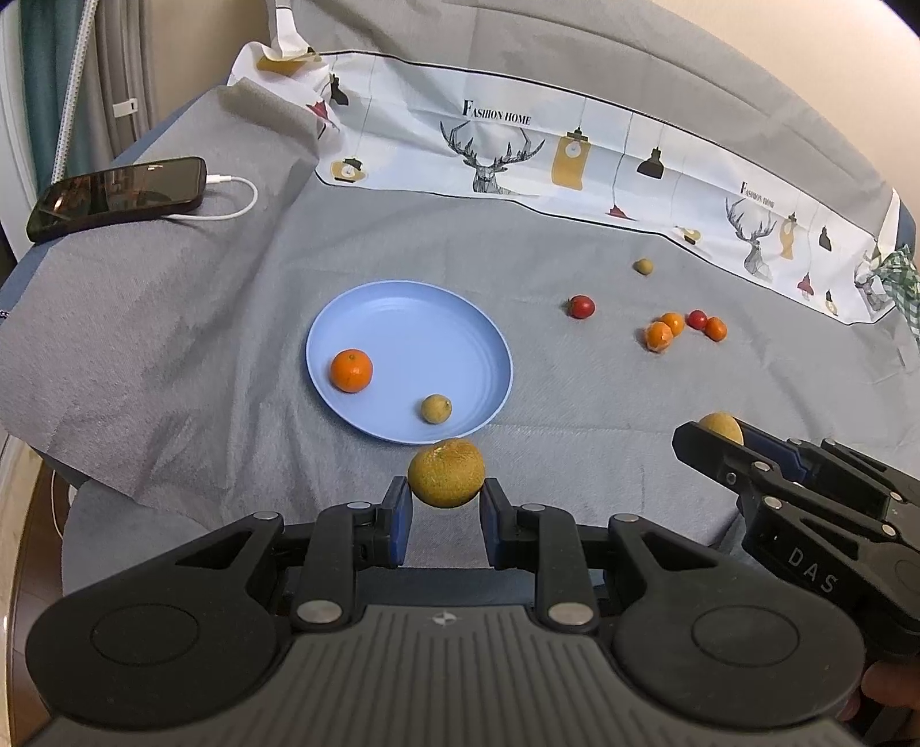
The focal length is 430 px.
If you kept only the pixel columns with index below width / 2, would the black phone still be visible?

Yes.

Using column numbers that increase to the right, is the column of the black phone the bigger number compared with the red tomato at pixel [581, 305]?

No.

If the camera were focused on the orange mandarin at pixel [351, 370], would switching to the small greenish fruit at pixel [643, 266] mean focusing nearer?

No.

